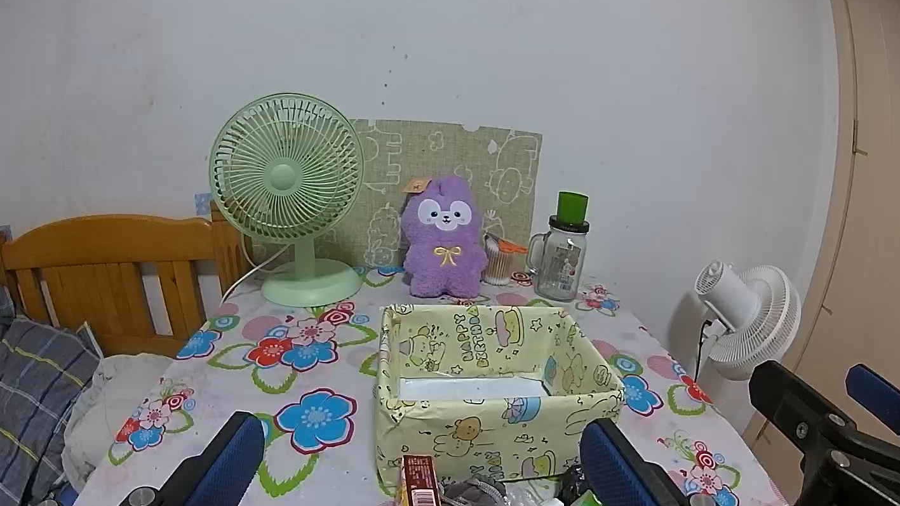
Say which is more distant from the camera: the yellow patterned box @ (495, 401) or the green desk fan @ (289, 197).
The green desk fan
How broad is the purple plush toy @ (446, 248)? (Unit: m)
~0.126 metres
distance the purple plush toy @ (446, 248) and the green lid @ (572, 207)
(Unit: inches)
~8.7 inches
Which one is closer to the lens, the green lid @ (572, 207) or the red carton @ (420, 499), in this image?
The red carton
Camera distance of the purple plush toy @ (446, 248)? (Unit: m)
~0.626 metres
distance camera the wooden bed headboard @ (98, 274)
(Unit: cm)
~69.6 centimetres
